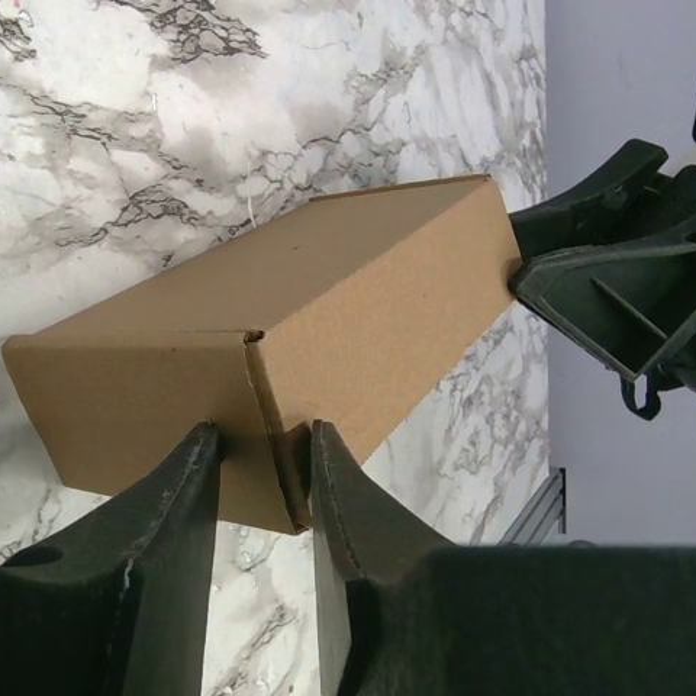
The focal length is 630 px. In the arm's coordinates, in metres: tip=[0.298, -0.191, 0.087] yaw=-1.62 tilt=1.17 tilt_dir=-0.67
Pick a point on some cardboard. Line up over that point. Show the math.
Cardboard: pixel (318, 319)
Where the gripper would land: (51, 411)
Offset right in the picture ≈ 0.010 m
Offset up in the picture ≈ 0.028 m
Picture right, in the arm's axes = (cos(yaw), sin(yaw)) = (cos(-1.62), sin(-1.62)) = (-0.049, -0.999)
Picture up, in the arm's axes = (-sin(yaw), cos(yaw)) = (0.999, -0.049)
Move = offset right × picture right + offset up × picture up = 0.010 × (-0.049, -0.999) + 0.028 × (0.999, -0.049) = (0.027, -0.011) m
Target = tip + move = (0.298, -0.191) + (0.027, -0.011) = (0.325, -0.202) m
Distance to move = √(0.027² + (-0.011)²) = 0.029 m
Lined up already (within 0.02 m)? 0.029 ≥ 0.02, so no
